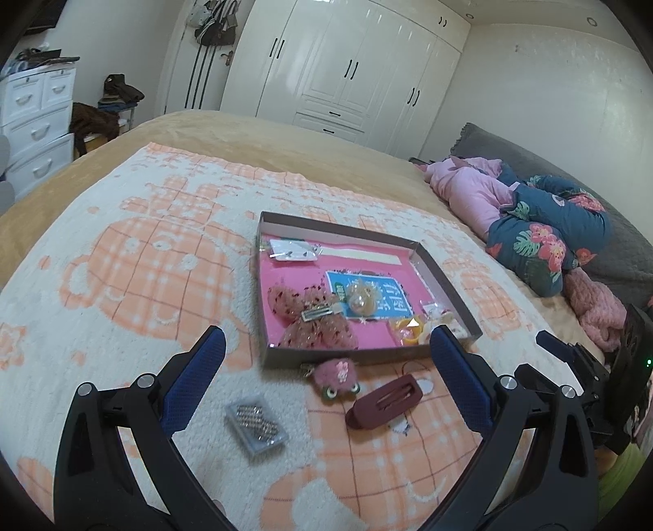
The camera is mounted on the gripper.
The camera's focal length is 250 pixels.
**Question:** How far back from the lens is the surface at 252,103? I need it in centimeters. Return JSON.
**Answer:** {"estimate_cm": 212.2}

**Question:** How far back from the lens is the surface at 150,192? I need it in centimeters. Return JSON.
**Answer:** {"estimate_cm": 35.3}

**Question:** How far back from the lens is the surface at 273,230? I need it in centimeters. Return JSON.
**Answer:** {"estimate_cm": 37.6}

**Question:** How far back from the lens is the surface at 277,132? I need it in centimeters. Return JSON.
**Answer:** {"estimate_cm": 112.0}

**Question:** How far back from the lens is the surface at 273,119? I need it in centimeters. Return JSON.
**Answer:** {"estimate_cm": 228.2}

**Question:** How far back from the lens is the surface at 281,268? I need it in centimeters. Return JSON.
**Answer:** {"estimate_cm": 32.7}

